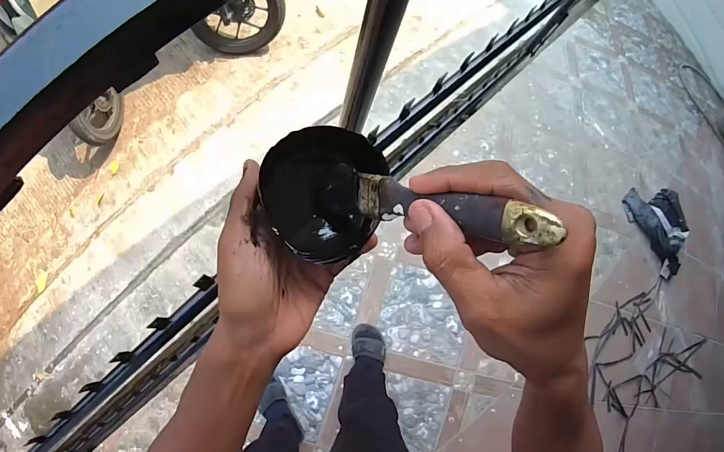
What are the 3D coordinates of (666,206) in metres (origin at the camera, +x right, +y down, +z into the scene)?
(1.363, -0.096, 1.429)

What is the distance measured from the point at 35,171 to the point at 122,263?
2.202ft

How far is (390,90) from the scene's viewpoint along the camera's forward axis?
1.703 meters

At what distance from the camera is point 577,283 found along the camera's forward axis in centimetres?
15.9

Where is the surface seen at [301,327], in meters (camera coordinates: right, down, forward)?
(-0.042, 0.070, 0.274)

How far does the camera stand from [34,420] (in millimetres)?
1169

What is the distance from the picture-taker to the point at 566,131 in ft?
5.390

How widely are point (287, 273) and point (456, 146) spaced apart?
148.1 centimetres

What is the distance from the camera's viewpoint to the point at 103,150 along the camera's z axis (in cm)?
154.9

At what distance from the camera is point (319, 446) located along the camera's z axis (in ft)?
3.905

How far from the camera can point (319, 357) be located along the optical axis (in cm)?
132.8

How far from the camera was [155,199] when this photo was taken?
1.510m

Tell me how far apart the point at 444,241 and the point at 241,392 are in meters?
0.183

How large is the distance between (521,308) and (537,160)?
1627 mm

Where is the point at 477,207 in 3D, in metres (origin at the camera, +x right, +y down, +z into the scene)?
(0.052, -0.008, 0.177)

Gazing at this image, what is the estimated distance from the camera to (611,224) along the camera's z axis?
1469 millimetres

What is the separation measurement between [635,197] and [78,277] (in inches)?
95.59

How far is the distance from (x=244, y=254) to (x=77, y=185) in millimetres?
1742
